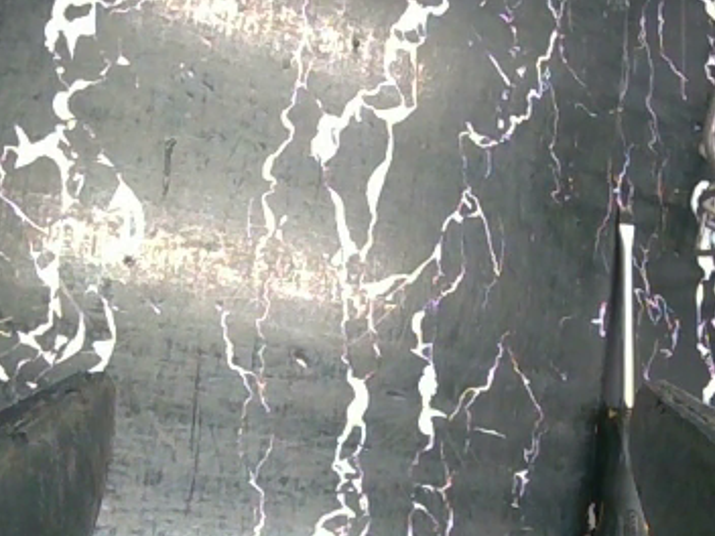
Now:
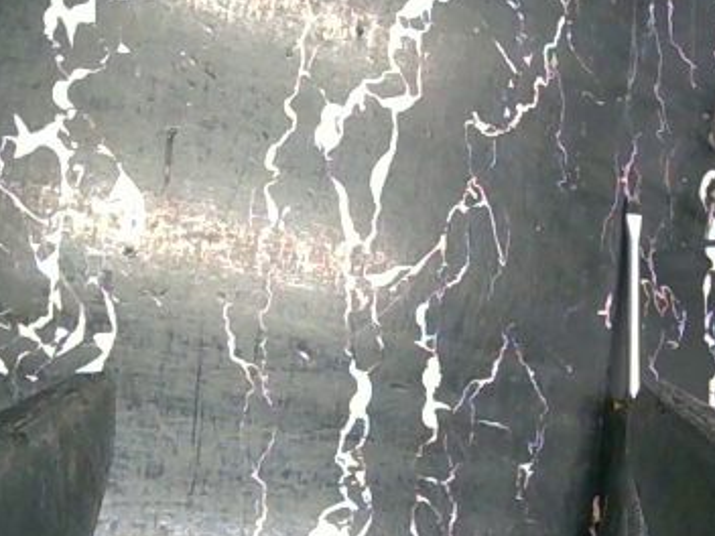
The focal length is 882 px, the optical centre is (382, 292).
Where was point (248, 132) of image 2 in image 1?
[246, 143]
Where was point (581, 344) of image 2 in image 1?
[576, 352]
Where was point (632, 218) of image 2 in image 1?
[625, 228]
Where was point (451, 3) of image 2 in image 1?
[446, 16]
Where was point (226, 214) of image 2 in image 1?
[224, 223]
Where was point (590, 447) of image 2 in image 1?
[585, 455]
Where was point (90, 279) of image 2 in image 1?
[89, 287]
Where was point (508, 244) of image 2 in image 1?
[503, 254]
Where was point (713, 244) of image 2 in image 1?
[706, 254]
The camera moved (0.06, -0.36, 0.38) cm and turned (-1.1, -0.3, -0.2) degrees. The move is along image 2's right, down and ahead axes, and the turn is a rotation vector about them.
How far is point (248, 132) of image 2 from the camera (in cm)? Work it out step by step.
Match in image 1: (246, 143)
Lens distortion: small
With the camera's turn undone = (246, 143) rotated by (1.1, 0.3, 0.2) degrees = (251, 125)
Parallax in y = 125 - 132 = -7 px, too small to triangulate
Depth: about 33.9 cm
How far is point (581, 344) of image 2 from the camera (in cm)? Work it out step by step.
Match in image 1: (576, 352)
Lens distortion: small
With the camera's turn undone = (576, 352) rotated by (1.1, 0.3, 0.2) degrees = (580, 336)
Parallax in y = 336 - 344 = -8 px, too small to triangulate
Depth: about 40.7 cm
